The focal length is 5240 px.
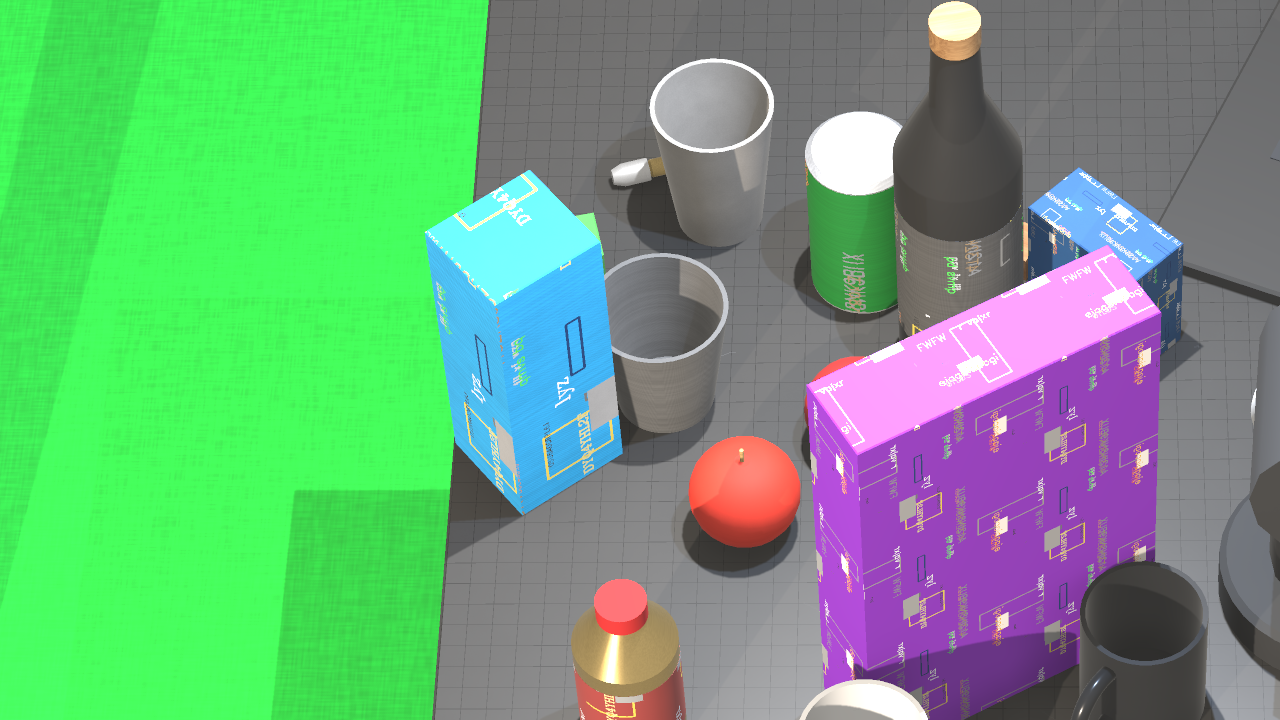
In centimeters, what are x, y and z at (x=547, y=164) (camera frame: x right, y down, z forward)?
(-5.9, -12.4, 332.5)

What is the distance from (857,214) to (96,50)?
144.5 cm

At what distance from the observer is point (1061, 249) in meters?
3.158

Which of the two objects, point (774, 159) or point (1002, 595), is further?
point (774, 159)

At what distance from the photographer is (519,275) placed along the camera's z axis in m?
3.007

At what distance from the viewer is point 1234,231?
3.241 metres

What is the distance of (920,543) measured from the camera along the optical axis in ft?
9.471

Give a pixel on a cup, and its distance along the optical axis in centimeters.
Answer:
[665,339], 320.8 centimeters

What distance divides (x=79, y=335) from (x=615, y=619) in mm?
1402

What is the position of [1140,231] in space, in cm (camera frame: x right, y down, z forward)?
(30.0, -7.7, 314.1)

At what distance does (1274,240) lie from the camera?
10.612ft

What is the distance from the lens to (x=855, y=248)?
10.433 feet

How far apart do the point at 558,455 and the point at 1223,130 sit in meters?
0.487

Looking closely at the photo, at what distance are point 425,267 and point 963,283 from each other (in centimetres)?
124.4

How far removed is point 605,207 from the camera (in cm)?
330.0

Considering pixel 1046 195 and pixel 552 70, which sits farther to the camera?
pixel 552 70

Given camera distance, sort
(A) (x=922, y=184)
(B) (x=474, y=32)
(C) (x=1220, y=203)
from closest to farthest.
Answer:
(A) (x=922, y=184) → (C) (x=1220, y=203) → (B) (x=474, y=32)

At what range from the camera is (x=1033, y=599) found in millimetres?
2987
